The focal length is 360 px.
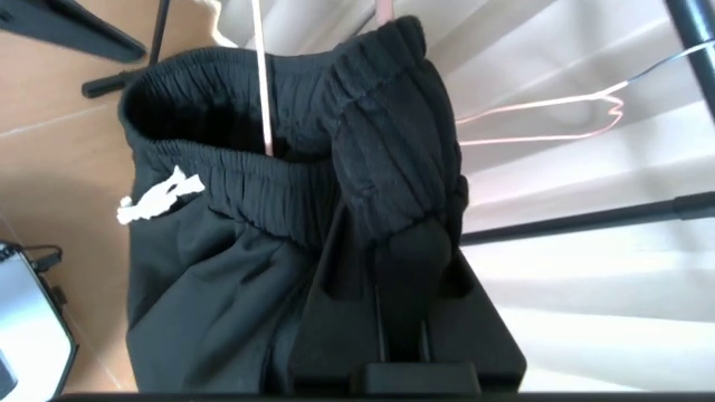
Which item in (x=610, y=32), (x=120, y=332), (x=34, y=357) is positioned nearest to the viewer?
(x=610, y=32)

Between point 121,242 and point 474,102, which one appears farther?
point 121,242

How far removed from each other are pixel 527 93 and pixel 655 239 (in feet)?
1.12

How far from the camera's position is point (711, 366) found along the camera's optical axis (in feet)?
2.13

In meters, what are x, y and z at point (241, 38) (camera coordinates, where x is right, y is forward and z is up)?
(-0.403, 1.239, 0.569)

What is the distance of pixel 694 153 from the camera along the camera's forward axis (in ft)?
1.73

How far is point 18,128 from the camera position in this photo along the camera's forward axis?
94.6cm

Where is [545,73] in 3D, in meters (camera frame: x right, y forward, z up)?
(0.336, 0.631, 0.228)

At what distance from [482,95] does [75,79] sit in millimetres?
1152

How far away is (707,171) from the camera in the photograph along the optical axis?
0.52 meters

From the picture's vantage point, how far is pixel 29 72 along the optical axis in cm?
98.5

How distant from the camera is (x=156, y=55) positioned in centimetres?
112.9

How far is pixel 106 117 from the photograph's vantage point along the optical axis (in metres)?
1.07

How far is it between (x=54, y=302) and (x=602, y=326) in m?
1.19

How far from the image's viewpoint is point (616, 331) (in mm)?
759

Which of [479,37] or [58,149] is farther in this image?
[58,149]

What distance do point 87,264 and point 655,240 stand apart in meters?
1.33

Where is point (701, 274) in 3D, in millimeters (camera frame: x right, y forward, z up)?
(579, 592, -123)

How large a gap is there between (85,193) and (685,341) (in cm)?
146.6

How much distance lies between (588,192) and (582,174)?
0.04 metres

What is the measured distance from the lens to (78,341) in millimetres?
928

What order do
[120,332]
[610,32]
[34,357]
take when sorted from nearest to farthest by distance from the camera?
[610,32], [34,357], [120,332]
